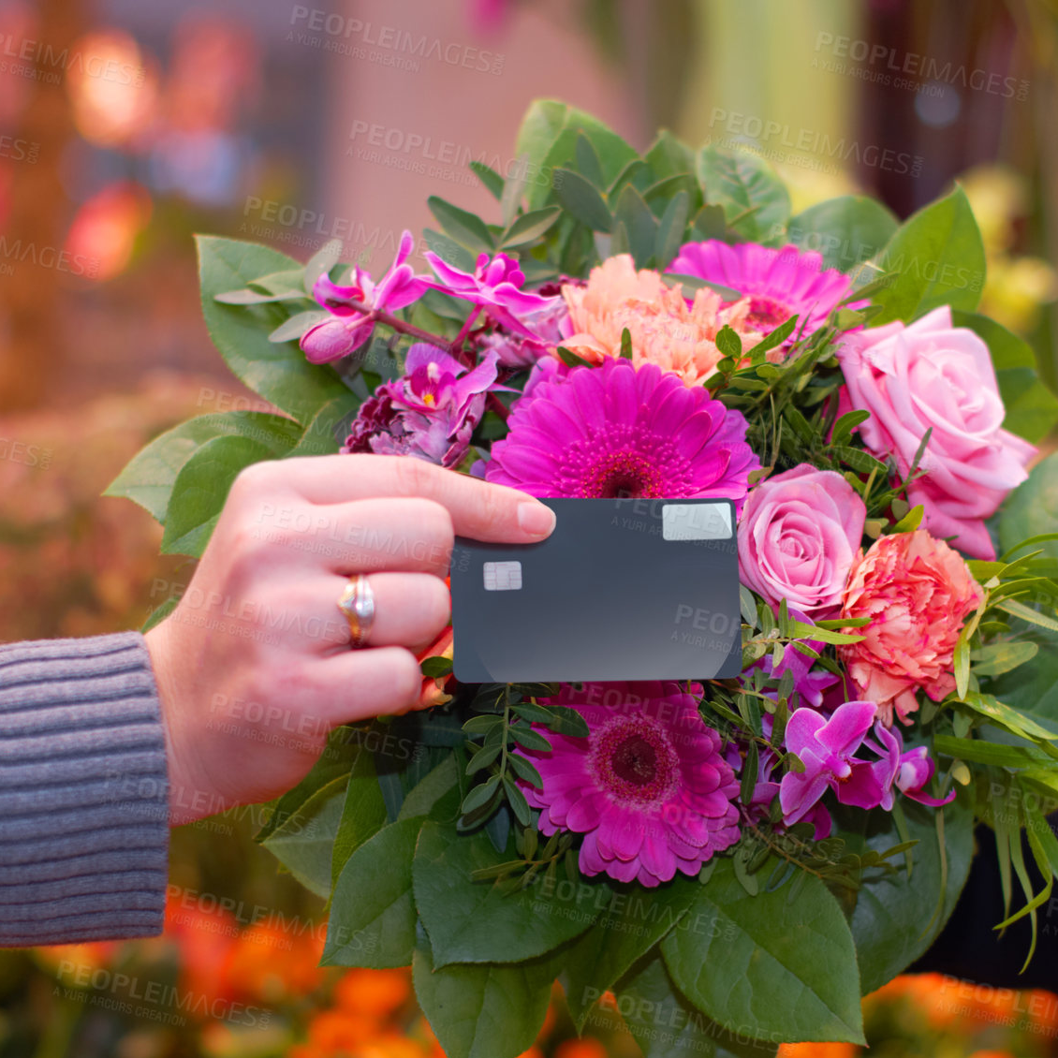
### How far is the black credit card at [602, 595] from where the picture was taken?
The depth is 39.2 centimeters.

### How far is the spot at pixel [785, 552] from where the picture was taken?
The depth is 40.1 centimeters.

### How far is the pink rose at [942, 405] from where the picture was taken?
The depth is 42.3 centimeters.

